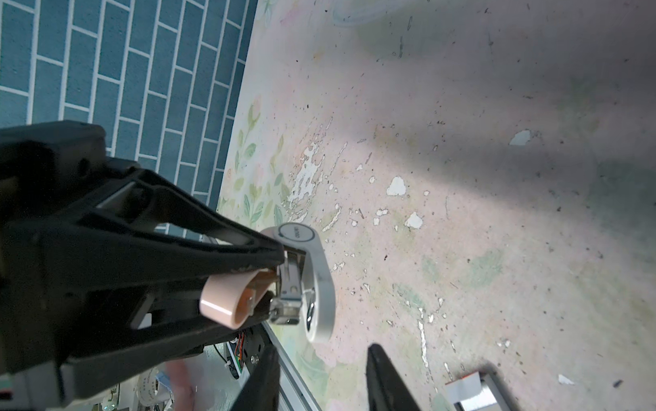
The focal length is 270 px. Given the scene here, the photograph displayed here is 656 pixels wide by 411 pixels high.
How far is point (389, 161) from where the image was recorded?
0.27 m

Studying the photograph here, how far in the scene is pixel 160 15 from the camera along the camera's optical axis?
20.59 inches

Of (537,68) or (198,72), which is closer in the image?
(537,68)

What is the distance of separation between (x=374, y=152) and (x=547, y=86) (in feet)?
0.46

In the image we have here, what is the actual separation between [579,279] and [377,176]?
0.538ft

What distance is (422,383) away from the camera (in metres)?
0.22

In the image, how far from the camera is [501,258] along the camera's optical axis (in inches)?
7.47

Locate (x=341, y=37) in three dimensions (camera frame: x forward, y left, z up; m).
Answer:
(0.344, -0.016, 0.199)

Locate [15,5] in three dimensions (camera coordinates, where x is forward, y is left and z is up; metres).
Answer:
(0.413, 0.496, 0.296)

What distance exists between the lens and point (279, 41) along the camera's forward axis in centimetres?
47.4

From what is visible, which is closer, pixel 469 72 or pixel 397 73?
pixel 469 72

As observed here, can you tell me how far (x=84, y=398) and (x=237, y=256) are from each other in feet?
0.20

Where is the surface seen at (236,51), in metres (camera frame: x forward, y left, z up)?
(0.625, 0.214, 0.335)

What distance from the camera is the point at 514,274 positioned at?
18.3cm

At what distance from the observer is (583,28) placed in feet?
0.55

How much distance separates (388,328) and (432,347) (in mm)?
42

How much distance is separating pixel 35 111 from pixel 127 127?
0.13 metres

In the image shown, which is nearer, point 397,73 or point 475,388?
point 475,388

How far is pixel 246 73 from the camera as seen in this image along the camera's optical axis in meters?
0.58

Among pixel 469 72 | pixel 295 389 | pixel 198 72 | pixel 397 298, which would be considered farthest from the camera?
pixel 198 72

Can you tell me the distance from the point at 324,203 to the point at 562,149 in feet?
0.74

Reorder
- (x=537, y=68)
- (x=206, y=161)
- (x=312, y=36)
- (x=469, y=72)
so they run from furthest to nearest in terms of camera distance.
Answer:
1. (x=206, y=161)
2. (x=312, y=36)
3. (x=469, y=72)
4. (x=537, y=68)

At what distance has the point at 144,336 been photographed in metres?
0.10
